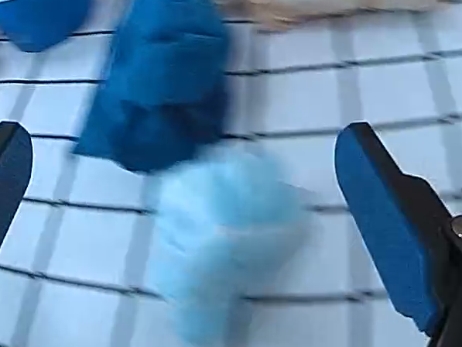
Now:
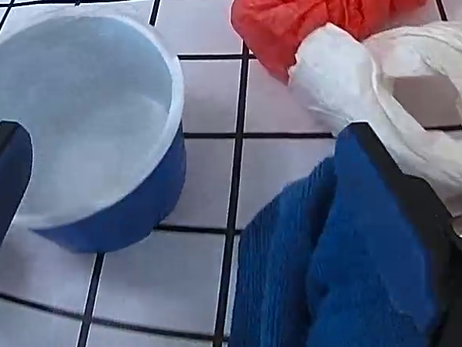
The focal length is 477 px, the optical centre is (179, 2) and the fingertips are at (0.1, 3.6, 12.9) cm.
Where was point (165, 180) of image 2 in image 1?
[76, 8]
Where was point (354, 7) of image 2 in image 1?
out of view
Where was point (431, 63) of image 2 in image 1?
out of view
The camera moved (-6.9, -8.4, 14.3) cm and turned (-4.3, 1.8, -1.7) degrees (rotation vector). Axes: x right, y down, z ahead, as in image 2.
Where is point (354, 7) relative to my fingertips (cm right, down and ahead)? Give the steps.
Same point in image 1: out of view, so can't triangulate
Depth: about 16.8 cm
Right of the camera: about 6.4 cm
Down from the camera: about 0.2 cm
From the fingertips = (right, down, depth) - fingertips = (6.4, 0.2, 16.8) - (0.1, 3.6, 12.9) = (6.3, -3.4, 3.9) cm
Is that point where the fingertips would close? no
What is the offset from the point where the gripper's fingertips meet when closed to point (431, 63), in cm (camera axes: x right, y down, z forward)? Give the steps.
Same point in image 1: out of view, so can't triangulate
Depth: about 13.9 cm
Right of the camera: about 8.2 cm
Down from the camera: about 2.0 cm
From the fingertips = (right, down, depth) - fingertips = (8.2, 2.0, 13.9) - (0.1, 3.6, 12.9) = (8.1, -1.6, 1.0) cm
Is that point where the fingertips would close? no
